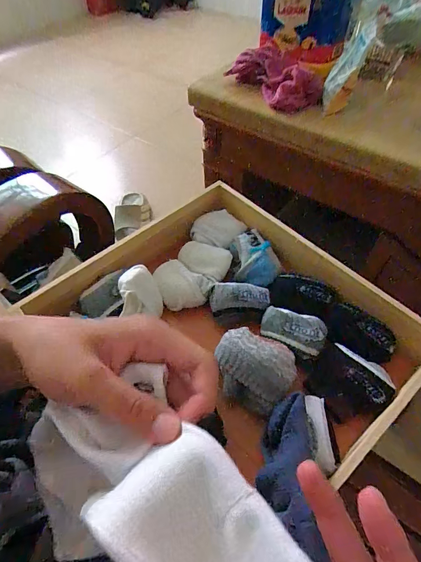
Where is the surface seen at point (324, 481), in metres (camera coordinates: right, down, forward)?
(0.066, 0.116, 0.204)

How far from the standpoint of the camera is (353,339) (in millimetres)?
460

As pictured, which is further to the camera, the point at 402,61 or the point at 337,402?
the point at 402,61

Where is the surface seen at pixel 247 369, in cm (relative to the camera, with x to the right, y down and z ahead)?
(4.3, 10.5, 41.7)

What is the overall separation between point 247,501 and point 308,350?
0.980 ft

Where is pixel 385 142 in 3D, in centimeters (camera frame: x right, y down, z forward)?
(43.0, -34.0, 86.7)

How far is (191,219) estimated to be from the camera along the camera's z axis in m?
0.573

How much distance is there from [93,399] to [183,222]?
1.244 ft

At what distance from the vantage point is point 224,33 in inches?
29.12

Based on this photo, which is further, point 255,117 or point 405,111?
point 405,111

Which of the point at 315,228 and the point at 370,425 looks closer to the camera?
the point at 370,425

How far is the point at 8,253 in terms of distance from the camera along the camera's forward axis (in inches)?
33.39

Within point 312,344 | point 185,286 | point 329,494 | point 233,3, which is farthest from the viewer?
point 233,3

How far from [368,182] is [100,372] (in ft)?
2.125

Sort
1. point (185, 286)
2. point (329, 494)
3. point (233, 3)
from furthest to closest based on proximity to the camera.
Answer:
point (233, 3), point (185, 286), point (329, 494)

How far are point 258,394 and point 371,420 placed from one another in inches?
4.96

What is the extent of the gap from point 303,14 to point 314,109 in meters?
0.217

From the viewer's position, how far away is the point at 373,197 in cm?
70.9

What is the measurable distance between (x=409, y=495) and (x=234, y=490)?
0.506 meters

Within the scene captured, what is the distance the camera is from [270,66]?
80.0 cm

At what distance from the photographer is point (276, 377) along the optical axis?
41.2 cm

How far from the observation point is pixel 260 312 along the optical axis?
496 mm

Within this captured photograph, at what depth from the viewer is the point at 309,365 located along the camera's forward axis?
17.52 inches
